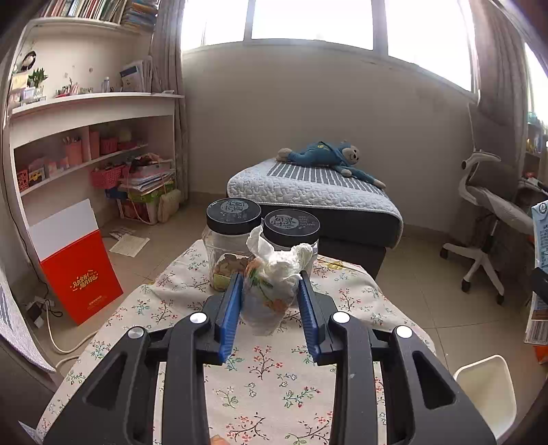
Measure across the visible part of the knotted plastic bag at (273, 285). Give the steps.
Real size ≈ 2.9 cm
Edge pixels: (245, 275), (296, 294)
Size in pixels = √((296 − 245)² + (294 − 275)²) = 54 px
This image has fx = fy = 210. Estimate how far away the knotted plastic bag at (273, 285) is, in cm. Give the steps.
Depth = focal length × real size / size in pixels = 210 × 2.9 / 54 = 11.3 cm
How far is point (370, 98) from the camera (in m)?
0.897
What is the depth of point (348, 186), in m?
0.643
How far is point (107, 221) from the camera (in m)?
1.088
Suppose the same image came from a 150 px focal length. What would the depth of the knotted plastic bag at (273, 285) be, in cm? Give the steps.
Depth = focal length × real size / size in pixels = 150 × 2.9 / 54 = 8.1 cm
